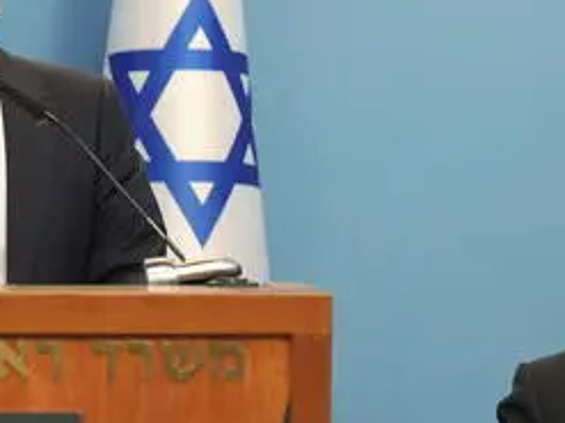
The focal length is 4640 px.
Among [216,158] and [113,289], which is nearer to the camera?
[113,289]

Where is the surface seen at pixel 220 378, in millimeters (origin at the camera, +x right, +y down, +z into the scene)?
(-68, 184, 5123)

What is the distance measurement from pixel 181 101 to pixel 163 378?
5300mm

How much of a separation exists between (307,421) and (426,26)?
6.37 metres

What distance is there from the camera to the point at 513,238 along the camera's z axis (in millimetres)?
11556

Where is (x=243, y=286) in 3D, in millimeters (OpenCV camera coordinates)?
(-45, 87, 5360)

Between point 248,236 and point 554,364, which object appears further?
point 248,236

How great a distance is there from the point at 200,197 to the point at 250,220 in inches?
7.1

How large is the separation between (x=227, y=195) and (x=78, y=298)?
17.4ft

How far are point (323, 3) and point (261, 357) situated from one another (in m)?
6.25

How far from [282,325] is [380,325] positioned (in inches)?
250

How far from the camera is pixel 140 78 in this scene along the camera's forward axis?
1044 centimetres

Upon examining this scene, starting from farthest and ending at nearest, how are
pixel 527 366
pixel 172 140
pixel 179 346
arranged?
pixel 172 140
pixel 527 366
pixel 179 346

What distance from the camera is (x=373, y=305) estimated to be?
1146 centimetres

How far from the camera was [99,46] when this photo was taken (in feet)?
36.8

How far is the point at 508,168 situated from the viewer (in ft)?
37.9

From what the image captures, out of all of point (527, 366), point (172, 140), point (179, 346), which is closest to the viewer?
point (179, 346)

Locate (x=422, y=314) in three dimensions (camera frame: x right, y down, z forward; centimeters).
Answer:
(35, 26, 1150)

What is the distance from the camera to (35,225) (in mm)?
7070

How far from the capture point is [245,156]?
1051cm

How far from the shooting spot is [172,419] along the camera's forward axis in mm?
5084

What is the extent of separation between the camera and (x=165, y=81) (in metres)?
10.4
